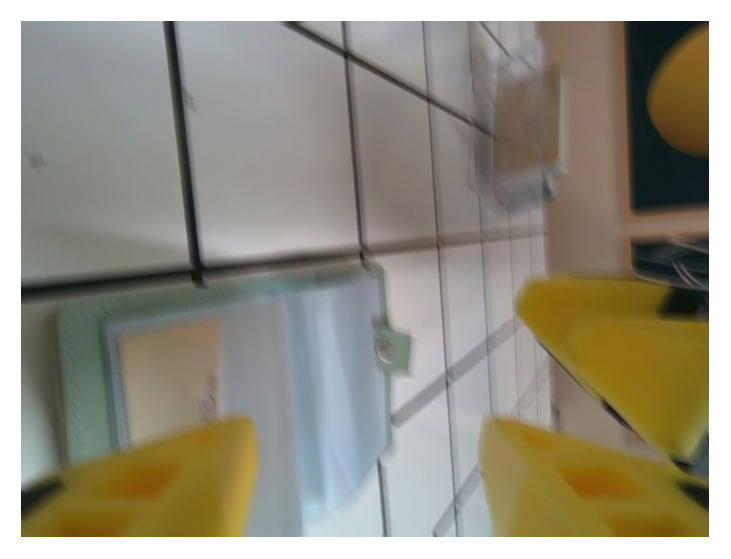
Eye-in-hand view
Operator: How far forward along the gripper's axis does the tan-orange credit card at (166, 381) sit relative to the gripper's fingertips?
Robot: 3.0 cm.
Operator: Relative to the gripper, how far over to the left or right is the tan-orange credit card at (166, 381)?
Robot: 6.0 cm to the left.
